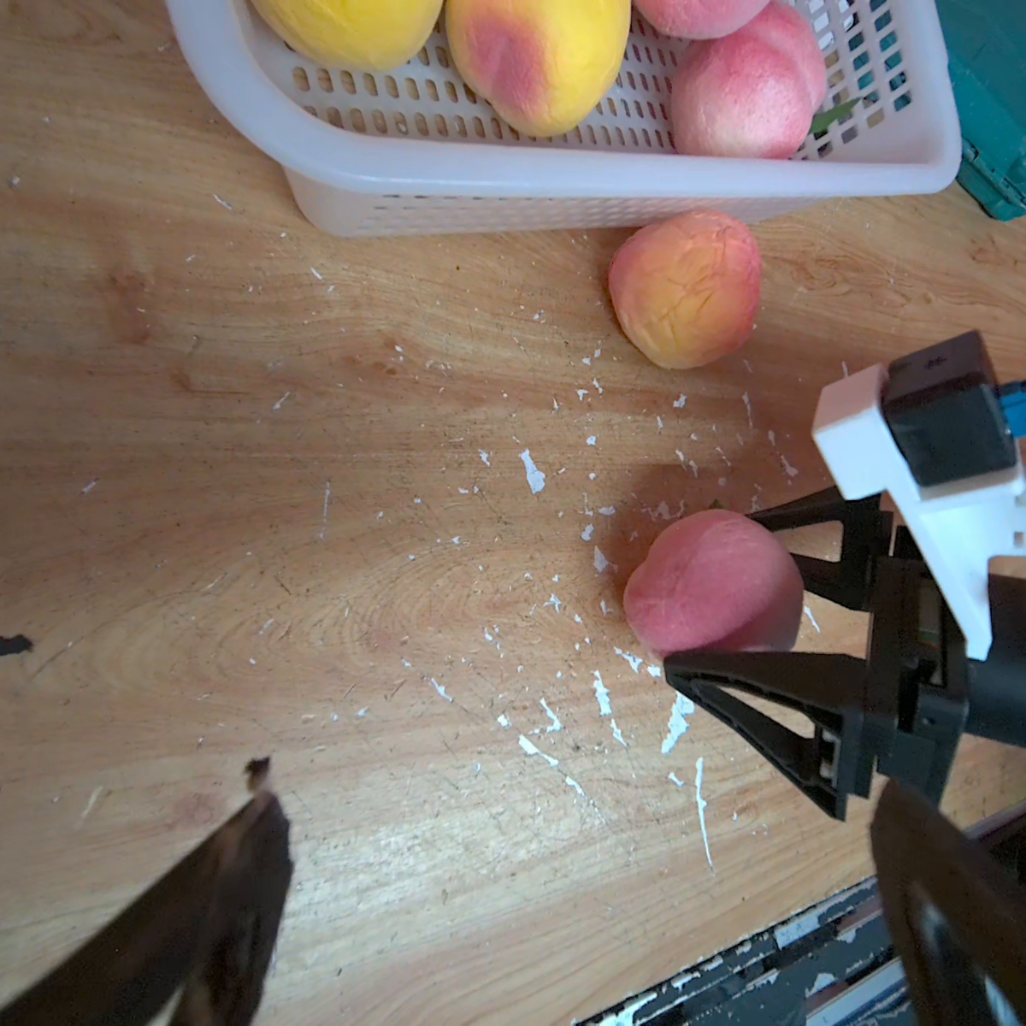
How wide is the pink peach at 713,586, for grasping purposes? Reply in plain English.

I'd estimate 7.4 cm.

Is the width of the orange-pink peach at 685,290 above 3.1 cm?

Yes.

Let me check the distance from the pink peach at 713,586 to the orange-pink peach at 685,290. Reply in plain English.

They're about 12.3 cm apart.

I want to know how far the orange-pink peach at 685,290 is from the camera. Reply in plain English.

25.7 cm.

